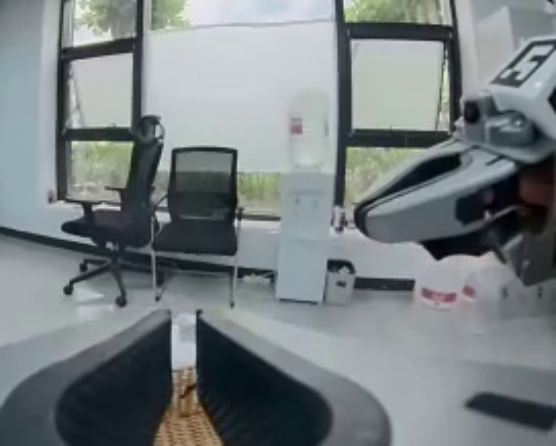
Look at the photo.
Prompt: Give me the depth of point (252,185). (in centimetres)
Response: 255.1 centimetres.

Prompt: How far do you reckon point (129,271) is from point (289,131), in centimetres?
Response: 157.6 centimetres.

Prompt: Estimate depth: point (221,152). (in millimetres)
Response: 2093 millimetres.

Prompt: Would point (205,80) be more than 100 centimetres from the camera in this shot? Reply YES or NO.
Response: YES.

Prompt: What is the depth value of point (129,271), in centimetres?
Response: 222.9 centimetres.

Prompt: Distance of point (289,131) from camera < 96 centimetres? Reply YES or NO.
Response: NO.

